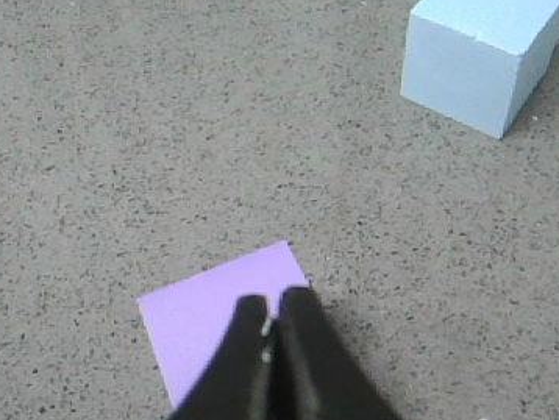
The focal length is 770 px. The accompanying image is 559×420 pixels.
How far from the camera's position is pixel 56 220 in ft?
1.261

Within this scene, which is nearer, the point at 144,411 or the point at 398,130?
the point at 144,411

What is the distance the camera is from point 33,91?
436 millimetres

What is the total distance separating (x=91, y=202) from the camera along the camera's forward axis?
389 millimetres

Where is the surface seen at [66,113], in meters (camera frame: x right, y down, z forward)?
(-0.119, -0.054, 0.425)

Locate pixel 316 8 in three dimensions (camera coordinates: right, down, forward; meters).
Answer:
(0.023, -0.124, 0.466)

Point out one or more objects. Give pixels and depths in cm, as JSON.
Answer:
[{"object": "light purple cube", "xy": [202, 322], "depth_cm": 28.3}]

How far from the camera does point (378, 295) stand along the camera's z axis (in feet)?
1.157

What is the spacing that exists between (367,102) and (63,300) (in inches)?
7.44

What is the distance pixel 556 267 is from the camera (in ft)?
1.169

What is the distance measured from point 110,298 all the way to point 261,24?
7.71 inches

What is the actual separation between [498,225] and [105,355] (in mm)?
191

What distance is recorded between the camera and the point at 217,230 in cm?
37.7

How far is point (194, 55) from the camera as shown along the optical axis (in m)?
0.447

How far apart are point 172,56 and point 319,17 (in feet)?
0.304

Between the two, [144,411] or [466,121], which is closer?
[144,411]

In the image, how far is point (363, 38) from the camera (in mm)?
449
